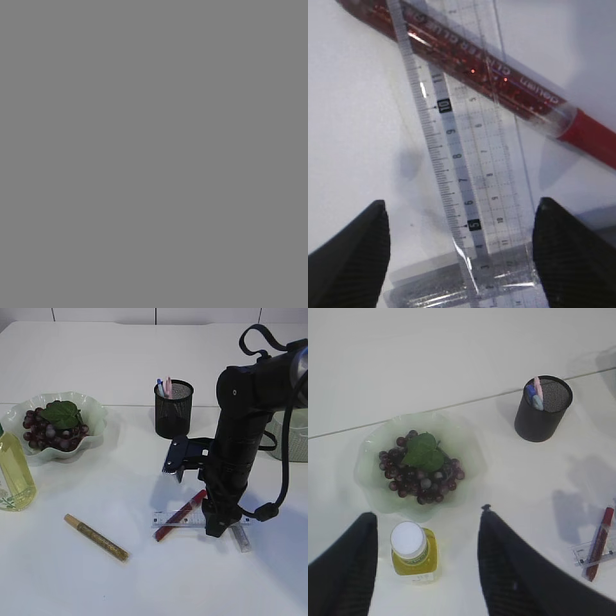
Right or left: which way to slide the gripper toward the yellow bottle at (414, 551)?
I'm going with left.
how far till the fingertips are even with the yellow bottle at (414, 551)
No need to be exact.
Still 0.19 meters.
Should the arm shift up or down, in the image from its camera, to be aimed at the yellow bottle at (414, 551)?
Head down to aim at the yellow bottle at (414, 551).
